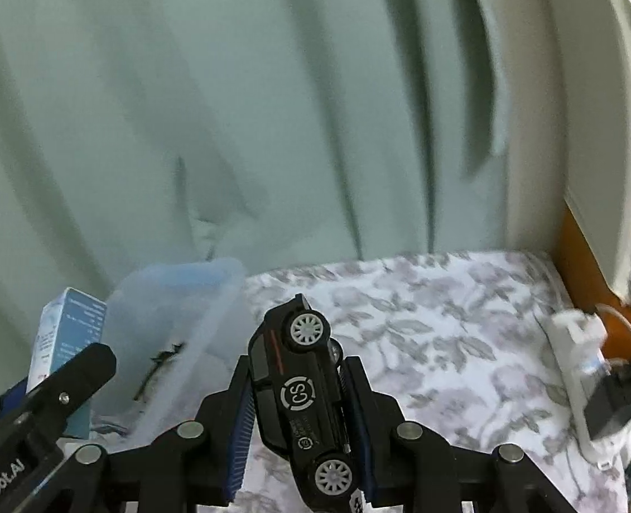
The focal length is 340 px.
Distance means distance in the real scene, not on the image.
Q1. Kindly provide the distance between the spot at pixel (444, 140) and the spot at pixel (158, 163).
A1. 43.6 cm

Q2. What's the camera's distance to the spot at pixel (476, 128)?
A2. 38.2 cm

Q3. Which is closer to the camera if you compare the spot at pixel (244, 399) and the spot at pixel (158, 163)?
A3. The spot at pixel (244, 399)

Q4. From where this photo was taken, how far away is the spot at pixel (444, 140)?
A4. 39.3 cm

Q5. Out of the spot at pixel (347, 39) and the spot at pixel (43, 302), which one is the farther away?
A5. The spot at pixel (43, 302)

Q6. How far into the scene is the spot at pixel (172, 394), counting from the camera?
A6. 24.1 cm

